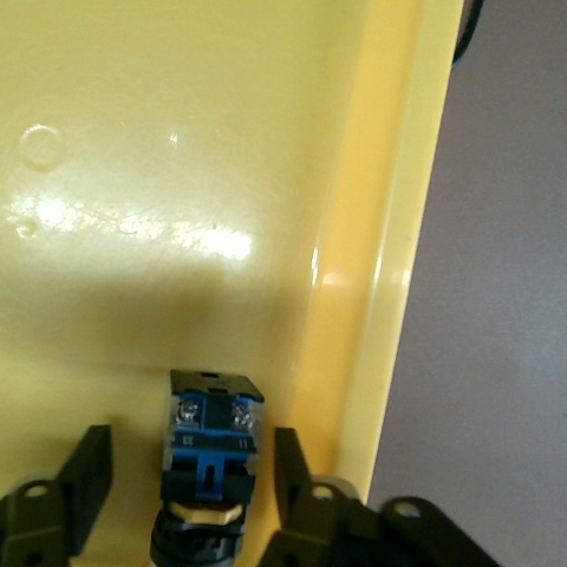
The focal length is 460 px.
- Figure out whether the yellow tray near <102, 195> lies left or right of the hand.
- Left
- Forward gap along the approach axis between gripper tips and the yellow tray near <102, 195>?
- 0.014 m
